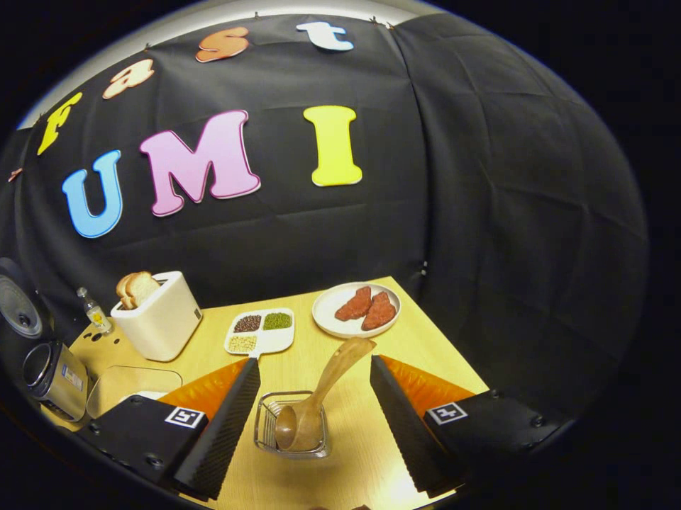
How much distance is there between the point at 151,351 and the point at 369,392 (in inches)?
17.84

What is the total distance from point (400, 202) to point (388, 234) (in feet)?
0.43

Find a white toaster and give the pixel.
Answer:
(159, 322)

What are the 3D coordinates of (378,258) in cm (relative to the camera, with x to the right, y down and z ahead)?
(13.3, 1.2, 78.4)

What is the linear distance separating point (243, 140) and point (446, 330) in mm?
1074

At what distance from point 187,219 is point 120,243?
28.6cm

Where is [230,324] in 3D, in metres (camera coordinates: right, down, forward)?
(-0.268, 0.196, 0.493)

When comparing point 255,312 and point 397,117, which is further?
point 397,117

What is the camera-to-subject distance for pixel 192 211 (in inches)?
21.40

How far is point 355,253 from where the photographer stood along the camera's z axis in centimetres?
74.9

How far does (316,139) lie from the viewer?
59.0 centimetres

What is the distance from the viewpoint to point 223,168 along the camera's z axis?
53.5cm

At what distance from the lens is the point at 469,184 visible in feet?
2.11

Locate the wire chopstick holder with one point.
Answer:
(267, 427)

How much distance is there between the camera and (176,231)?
544mm

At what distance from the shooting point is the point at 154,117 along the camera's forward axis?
0.38 meters

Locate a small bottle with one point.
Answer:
(95,312)

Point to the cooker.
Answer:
(52,368)

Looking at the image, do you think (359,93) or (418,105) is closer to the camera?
(359,93)

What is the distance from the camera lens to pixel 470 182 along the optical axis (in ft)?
2.10

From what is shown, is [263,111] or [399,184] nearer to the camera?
[263,111]

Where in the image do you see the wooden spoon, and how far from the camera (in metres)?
[322,393], 0.185 metres
